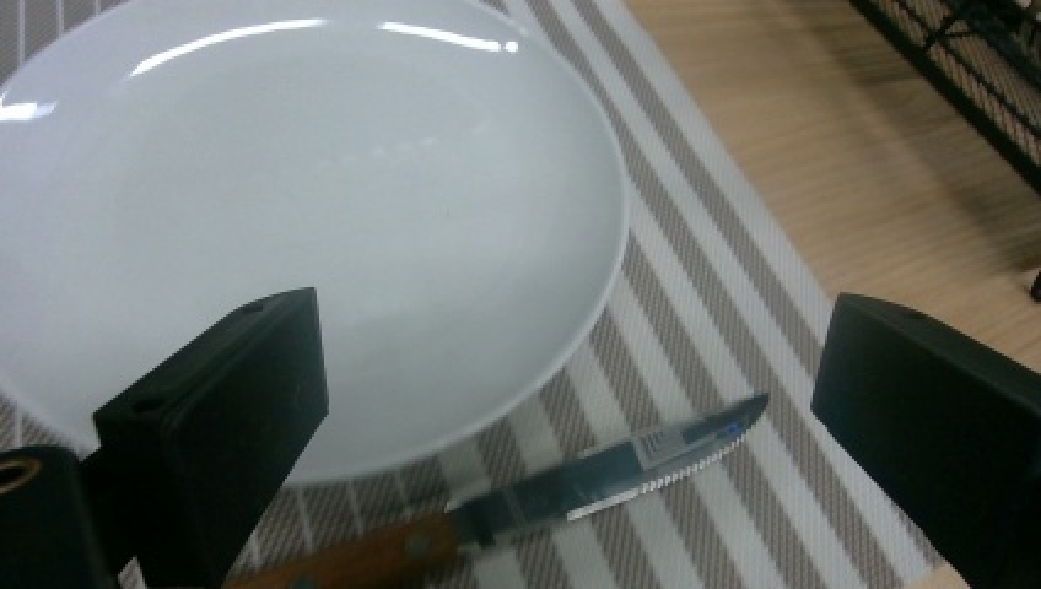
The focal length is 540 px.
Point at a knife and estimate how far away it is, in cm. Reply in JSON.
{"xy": [619, 472], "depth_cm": 15.1}
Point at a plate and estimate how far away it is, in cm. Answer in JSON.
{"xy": [261, 148], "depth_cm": 18.9}
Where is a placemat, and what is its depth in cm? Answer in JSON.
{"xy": [781, 521], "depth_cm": 15.5}
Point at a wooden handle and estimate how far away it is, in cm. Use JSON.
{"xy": [406, 548], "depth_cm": 12.9}
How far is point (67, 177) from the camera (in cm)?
16.9
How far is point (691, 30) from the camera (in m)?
0.261
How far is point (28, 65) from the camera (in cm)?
17.2
